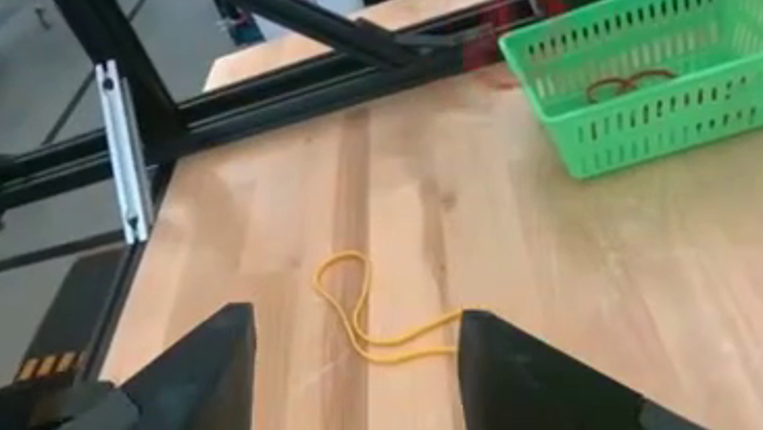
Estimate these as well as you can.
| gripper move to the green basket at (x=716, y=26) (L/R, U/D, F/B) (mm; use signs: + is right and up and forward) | 258, 17, 351 |
